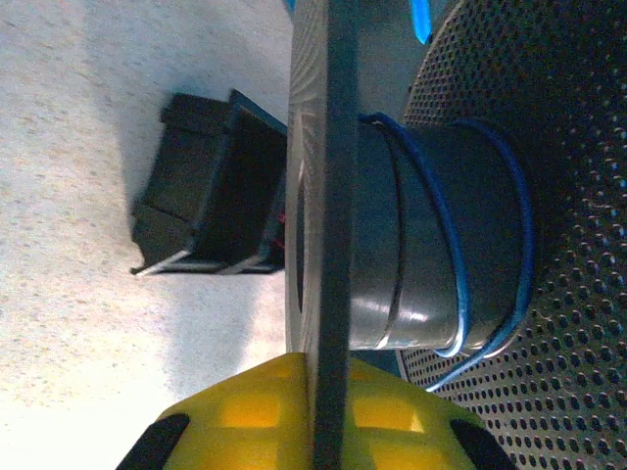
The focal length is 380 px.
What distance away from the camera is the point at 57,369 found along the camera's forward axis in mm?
334

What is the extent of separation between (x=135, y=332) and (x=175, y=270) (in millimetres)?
86

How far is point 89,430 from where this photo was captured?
38.6cm

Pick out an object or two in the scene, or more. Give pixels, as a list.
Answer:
- blue cable (458,257)

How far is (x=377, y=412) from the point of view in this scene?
0.235 ft

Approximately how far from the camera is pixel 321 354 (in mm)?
53

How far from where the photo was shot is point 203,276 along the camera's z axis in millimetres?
472

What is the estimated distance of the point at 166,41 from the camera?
331 millimetres

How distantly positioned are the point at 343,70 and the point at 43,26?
29.4cm

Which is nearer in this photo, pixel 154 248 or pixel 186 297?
pixel 154 248

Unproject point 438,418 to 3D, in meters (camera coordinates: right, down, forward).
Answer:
(0.021, 0.031, 0.063)

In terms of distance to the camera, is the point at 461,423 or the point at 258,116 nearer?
the point at 461,423

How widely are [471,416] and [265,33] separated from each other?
46.4 cm

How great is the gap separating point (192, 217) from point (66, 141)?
108 millimetres

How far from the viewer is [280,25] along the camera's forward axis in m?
0.456

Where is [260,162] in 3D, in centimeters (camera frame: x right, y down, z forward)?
(-6.0, -8.1, 42.8)

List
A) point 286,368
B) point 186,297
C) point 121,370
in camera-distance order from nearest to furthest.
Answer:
point 286,368
point 121,370
point 186,297

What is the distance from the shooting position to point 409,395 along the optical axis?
0.071 metres
